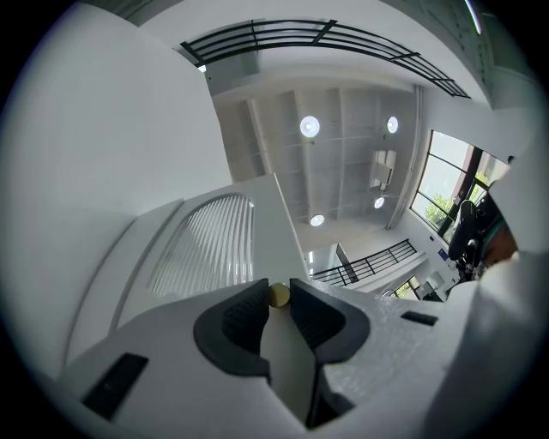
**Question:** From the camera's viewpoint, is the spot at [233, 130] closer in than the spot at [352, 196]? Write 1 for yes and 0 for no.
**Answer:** 1

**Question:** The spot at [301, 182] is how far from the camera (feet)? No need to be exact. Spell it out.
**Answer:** Sixteen feet

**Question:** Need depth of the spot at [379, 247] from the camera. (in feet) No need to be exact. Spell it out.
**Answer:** Sixteen feet

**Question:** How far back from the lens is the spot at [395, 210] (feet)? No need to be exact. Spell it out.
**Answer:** Fifteen feet

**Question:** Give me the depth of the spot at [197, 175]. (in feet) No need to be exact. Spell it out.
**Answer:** Three feet

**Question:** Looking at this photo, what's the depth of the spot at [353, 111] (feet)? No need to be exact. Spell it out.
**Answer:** Eleven feet

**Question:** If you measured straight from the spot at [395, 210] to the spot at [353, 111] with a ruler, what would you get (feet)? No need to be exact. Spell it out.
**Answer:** Fifteen feet

